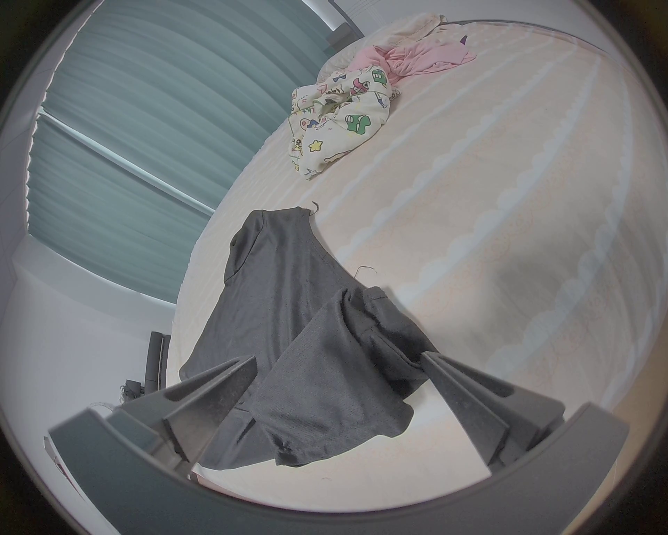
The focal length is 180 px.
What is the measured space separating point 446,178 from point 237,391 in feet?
0.717

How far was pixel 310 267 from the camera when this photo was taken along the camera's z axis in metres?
0.203

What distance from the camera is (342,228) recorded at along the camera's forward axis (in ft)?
0.666

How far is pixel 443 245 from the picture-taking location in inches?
4.92

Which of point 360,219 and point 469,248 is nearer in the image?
point 469,248

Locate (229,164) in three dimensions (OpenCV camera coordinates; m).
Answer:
(-0.858, -0.845, 1.236)

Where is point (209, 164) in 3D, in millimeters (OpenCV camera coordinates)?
(-1017, -839, 1165)

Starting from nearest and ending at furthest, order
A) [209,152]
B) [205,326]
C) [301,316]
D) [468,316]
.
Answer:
1. [468,316]
2. [301,316]
3. [205,326]
4. [209,152]

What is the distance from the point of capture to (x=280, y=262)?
245 millimetres

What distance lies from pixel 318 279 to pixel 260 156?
3.146 feet

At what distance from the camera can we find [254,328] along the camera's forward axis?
9.29 inches

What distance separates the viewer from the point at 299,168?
280mm

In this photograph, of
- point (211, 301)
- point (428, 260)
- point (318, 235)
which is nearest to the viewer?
point (428, 260)

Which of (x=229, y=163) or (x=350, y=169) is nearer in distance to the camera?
(x=350, y=169)

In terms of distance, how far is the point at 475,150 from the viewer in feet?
0.419

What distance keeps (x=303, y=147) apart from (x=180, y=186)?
1.655 metres

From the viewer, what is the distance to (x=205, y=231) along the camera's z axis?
110.0 cm

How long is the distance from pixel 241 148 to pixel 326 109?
1320 mm

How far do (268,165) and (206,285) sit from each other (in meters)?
0.476

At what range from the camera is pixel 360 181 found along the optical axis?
8.41 inches

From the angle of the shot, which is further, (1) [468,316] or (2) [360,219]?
(2) [360,219]

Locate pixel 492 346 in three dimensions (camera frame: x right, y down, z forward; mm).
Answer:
(95, 47, 81)

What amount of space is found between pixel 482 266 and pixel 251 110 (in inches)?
65.07
